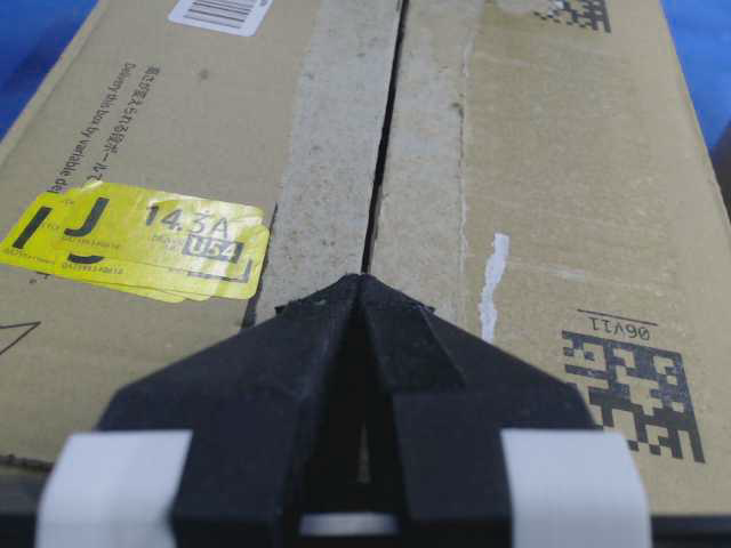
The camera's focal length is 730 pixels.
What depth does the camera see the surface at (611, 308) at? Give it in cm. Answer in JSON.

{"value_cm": 18.1}

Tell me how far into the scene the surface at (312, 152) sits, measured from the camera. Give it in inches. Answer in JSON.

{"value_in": 7.7}

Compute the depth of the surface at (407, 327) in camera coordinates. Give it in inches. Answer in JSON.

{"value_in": 4.3}

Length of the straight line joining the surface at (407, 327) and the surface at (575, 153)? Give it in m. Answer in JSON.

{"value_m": 0.118}

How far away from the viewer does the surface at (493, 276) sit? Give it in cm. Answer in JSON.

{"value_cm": 18.2}

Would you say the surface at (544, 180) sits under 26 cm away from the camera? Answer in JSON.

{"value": true}

